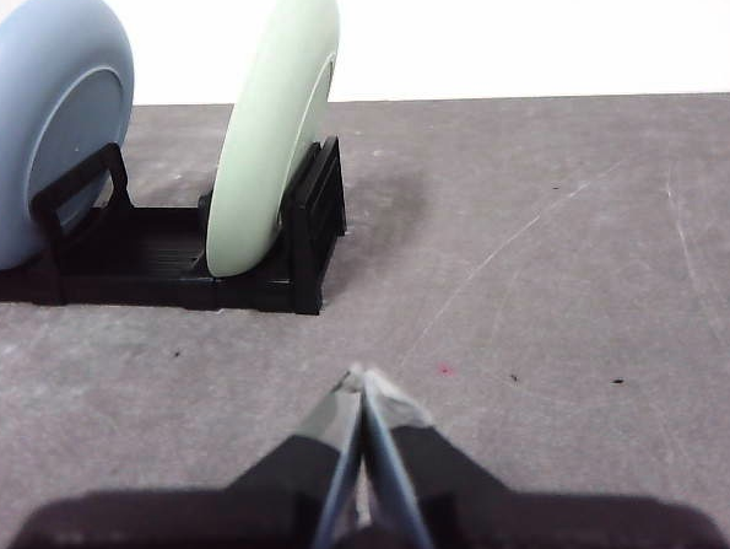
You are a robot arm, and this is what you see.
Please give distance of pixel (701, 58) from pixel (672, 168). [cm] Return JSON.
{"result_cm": 27.4}
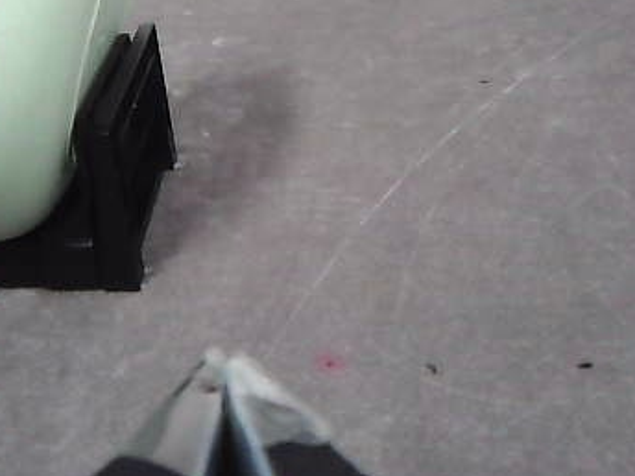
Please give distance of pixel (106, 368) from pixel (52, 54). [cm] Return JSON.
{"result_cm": 12.1}
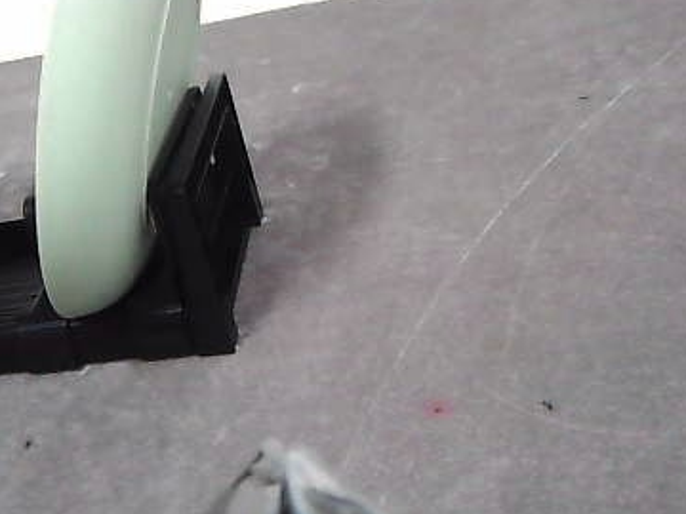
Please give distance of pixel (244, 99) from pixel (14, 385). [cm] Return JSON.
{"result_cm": 29.2}
